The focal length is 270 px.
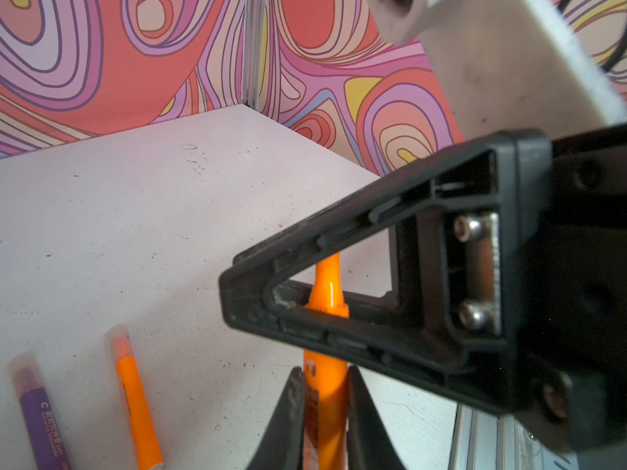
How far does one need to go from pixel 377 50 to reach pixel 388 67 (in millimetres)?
43

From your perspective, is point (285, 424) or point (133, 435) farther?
point (133, 435)

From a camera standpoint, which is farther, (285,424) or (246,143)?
(246,143)

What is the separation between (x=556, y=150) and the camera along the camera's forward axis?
6.2 cm

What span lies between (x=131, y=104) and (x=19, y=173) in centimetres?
24.2

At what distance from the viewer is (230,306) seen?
0.246 ft

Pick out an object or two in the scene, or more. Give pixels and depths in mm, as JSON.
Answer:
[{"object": "orange pen", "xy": [326, 394], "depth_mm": 86}]

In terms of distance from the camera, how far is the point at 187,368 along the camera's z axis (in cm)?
27.8

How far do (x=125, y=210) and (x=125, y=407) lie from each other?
0.866ft

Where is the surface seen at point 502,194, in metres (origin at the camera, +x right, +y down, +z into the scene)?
(0.043, -0.009, 0.060)

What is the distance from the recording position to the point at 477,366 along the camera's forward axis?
6.9 centimetres

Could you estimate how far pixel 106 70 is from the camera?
51.7 centimetres

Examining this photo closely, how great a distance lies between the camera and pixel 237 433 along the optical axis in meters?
0.25

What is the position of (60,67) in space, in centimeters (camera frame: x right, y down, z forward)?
(-42.3, -26.4, 46.5)

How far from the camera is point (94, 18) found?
471 millimetres

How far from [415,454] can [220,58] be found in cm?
84.0

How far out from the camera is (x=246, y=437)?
24.8 centimetres

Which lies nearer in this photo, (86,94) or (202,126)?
(86,94)
